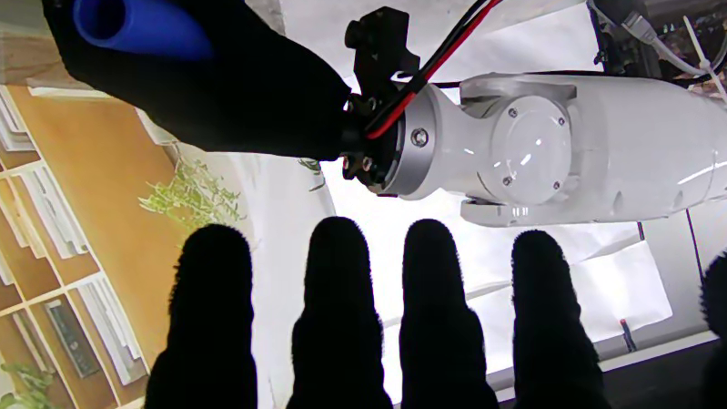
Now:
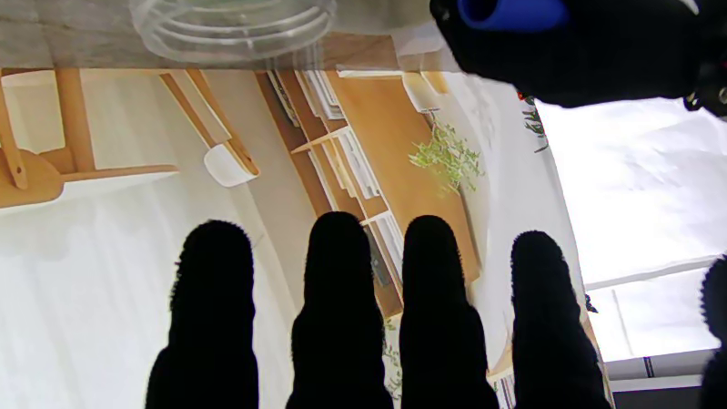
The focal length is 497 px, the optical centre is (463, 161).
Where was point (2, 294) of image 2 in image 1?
out of view
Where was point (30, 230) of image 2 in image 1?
out of view
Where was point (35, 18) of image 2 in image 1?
out of view
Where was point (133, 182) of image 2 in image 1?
out of view
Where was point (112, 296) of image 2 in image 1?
out of view
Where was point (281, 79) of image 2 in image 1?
out of view
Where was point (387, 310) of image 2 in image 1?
out of view
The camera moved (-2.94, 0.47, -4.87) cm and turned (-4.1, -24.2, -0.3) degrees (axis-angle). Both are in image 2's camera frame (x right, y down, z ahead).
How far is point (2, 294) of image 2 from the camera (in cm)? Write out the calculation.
Match in image 1: out of view, so can't triangulate
Depth by eye ≈ 36.1 cm
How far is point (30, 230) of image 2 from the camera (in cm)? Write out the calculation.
Match in image 1: out of view, so can't triangulate
Depth by eye ≈ 38.9 cm
